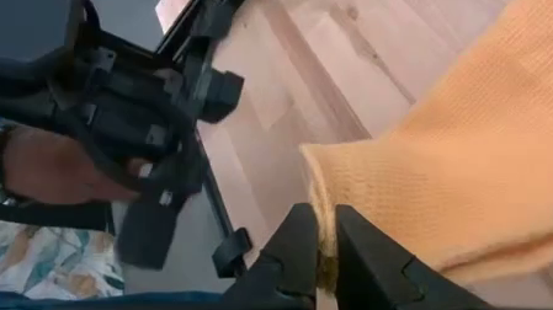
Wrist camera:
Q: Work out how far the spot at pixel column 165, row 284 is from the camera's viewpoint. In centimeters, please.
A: About 185.2 cm from the camera.
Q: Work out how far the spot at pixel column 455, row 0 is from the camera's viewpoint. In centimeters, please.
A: About 30.9 cm from the camera.
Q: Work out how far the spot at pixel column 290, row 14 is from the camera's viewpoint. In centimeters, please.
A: About 43.8 cm from the camera.
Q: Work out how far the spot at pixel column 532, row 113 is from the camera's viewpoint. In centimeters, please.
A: About 24.7 cm from the camera.
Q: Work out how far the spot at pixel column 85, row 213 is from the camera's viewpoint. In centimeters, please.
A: About 223.2 cm from the camera.
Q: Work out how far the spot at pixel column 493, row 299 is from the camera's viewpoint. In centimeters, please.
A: About 25.0 cm from the camera.
